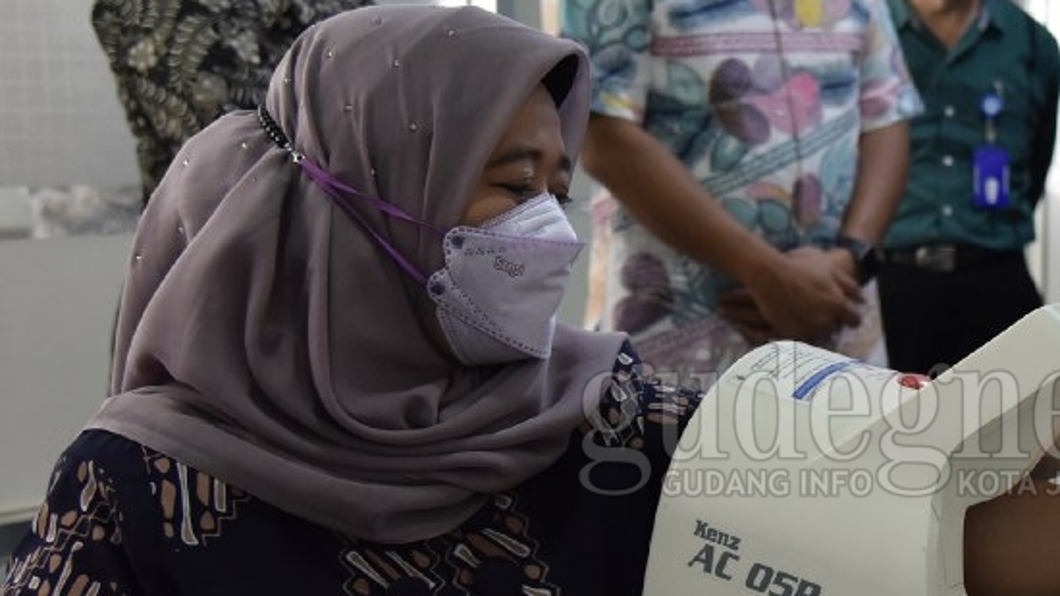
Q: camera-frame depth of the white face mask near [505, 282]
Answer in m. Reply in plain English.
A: Estimated at 1.59 meters.
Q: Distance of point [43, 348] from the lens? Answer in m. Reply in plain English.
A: I'd estimate 2.53 meters.
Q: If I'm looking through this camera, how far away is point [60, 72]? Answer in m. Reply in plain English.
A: That's 2.52 meters.
